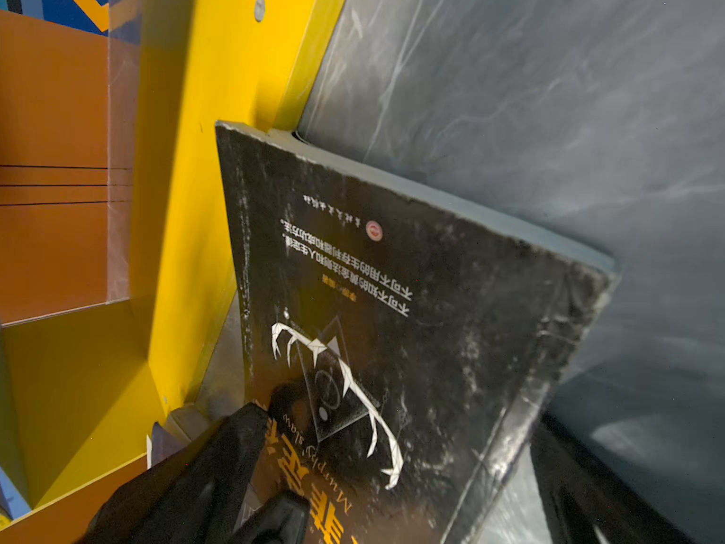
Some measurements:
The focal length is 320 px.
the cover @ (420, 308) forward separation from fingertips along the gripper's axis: 1.7 cm
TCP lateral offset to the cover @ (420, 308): 1.3 cm right
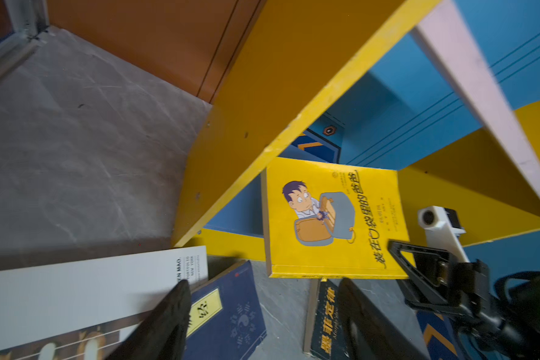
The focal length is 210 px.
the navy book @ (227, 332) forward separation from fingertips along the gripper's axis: 12.1 cm
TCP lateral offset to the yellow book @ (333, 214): 9.6 cm right
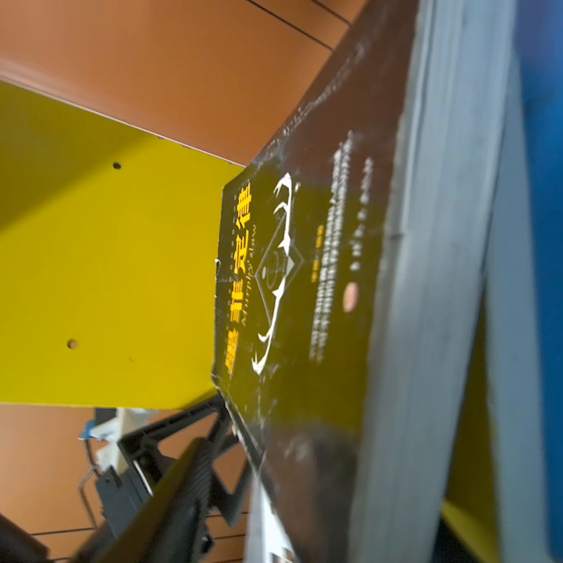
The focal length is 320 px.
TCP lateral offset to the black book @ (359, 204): 1.6 cm right
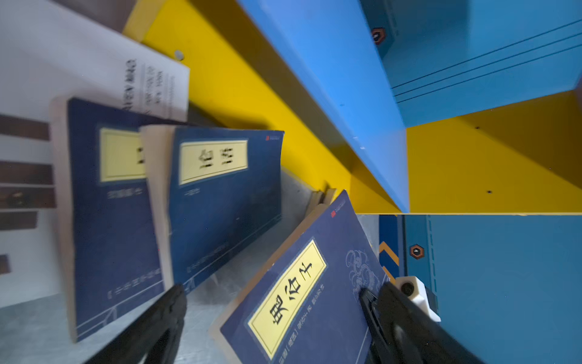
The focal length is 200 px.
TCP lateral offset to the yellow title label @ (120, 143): 10.8 cm left
